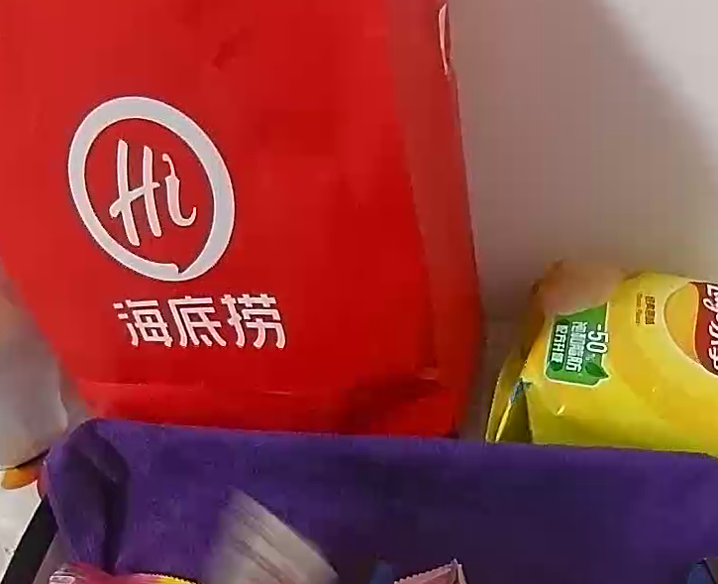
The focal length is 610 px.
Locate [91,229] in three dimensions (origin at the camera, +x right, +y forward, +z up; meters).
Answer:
(-0.122, 0.258, 0.032)

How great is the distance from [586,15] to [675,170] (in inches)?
3.78

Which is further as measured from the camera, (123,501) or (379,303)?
(123,501)

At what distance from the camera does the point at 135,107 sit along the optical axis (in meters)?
0.21

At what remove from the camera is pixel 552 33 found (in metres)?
0.27

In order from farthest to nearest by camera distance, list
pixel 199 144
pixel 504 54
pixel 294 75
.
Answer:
pixel 504 54 → pixel 199 144 → pixel 294 75

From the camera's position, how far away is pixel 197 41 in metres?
0.19

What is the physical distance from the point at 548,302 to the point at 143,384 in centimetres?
21.6

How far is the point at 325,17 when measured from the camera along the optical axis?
0.18 m

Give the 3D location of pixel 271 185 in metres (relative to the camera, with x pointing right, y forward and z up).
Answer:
(-0.033, 0.219, 0.039)

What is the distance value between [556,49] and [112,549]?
0.33 metres

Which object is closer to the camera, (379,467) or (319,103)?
(319,103)

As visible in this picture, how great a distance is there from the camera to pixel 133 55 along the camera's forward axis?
20.1cm

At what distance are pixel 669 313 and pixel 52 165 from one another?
29.4 cm

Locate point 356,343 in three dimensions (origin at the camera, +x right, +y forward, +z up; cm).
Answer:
(-0.1, 24.9, -2.1)

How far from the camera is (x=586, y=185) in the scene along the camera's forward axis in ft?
1.00

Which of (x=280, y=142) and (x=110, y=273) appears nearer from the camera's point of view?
(x=280, y=142)

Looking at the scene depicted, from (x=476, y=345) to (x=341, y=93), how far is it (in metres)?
0.18

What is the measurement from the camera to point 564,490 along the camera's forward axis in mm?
226

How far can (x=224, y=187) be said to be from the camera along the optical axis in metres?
0.23

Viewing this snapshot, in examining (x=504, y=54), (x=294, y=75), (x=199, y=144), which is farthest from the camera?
(x=504, y=54)

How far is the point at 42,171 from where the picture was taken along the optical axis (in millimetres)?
244

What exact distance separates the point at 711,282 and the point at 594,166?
0.290 ft
